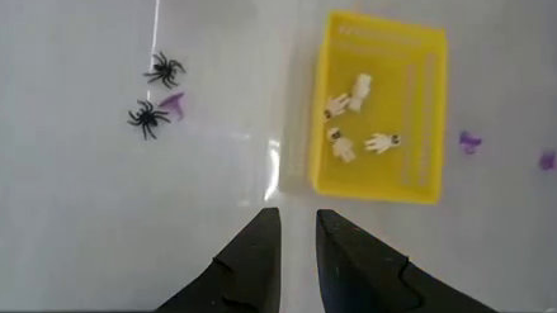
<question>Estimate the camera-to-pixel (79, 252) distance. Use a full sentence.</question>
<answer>The distance between the lens and pixel (79, 252) is 33.2 cm.</answer>
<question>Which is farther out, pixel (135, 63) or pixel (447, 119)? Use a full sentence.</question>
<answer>Between pixel (135, 63) and pixel (447, 119), the one lying at greater depth is pixel (447, 119).</answer>
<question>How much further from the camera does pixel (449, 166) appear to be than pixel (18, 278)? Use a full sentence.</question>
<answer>The depth of pixel (449, 166) exceeds that of pixel (18, 278) by 10.0 cm.</answer>
